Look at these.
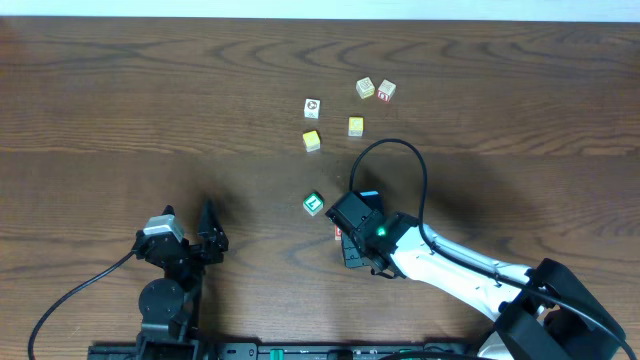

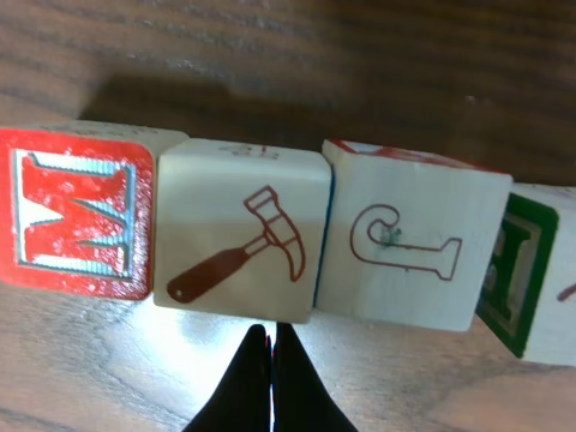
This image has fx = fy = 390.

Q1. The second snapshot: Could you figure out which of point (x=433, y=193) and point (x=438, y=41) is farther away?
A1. Point (x=438, y=41).

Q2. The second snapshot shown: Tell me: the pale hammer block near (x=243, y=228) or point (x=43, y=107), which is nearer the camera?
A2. The pale hammer block near (x=243, y=228).

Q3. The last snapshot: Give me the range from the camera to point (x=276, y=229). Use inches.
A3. About 2.7 inches.

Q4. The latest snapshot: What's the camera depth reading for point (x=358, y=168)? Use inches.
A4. About 2.6 inches.

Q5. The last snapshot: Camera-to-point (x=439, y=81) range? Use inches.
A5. About 3.6 inches.

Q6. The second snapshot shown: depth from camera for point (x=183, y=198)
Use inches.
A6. About 2.6 inches.

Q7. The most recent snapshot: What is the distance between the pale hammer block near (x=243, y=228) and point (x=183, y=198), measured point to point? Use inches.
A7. About 0.5 inches.

